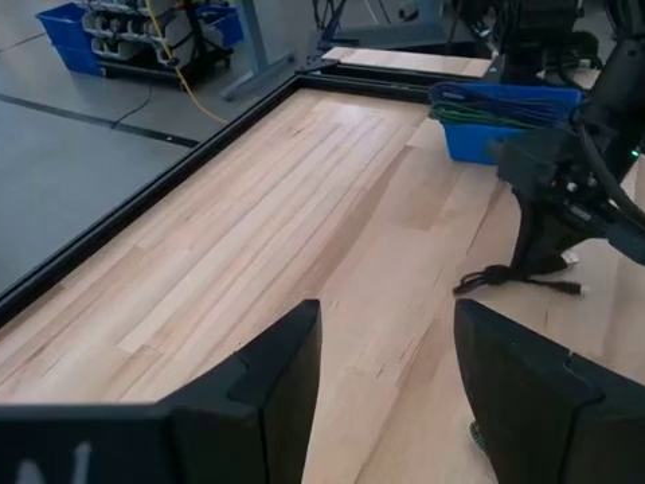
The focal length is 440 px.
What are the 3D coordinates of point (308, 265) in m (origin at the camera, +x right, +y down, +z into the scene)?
(-0.014, 0.024, 0.446)

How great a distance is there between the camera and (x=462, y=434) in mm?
301

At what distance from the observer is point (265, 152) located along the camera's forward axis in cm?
62.0

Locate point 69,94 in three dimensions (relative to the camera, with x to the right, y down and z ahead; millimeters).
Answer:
(-1771, -1032, 3160)

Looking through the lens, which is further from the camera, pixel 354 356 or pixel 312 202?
pixel 312 202

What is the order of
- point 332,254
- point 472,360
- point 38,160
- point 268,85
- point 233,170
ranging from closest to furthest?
point 472,360 < point 332,254 < point 233,170 < point 38,160 < point 268,85

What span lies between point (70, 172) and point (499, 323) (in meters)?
2.692

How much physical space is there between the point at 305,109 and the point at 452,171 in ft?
0.933

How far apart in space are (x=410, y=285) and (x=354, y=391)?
118mm

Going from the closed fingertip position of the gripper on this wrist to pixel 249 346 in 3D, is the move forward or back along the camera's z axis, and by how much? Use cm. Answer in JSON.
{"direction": "back", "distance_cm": 2.9}

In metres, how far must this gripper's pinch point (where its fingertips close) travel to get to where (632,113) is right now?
0.279

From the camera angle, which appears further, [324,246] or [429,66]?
[429,66]

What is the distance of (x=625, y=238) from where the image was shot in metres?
0.294

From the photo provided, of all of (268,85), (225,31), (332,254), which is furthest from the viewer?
(225,31)

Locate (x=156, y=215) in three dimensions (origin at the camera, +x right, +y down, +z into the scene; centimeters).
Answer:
(-20.3, -3.2, 54.8)

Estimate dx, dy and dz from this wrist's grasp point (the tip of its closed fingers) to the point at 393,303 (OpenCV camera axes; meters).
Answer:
(0.047, 0.036, 0.287)

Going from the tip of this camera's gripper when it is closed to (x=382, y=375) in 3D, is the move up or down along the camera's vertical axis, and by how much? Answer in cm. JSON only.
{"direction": "down", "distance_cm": 8.7}

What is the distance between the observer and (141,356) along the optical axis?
39.5cm

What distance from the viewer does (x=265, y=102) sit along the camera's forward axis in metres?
0.705

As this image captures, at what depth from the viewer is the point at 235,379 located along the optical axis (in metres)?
0.066

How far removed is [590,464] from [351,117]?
64.6 cm

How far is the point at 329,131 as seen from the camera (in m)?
0.640

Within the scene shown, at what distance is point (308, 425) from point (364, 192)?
44.3cm

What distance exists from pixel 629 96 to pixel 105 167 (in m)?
2.502

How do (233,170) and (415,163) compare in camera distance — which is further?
(233,170)

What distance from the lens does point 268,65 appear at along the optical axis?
2.958m

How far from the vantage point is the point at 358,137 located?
0.616 metres
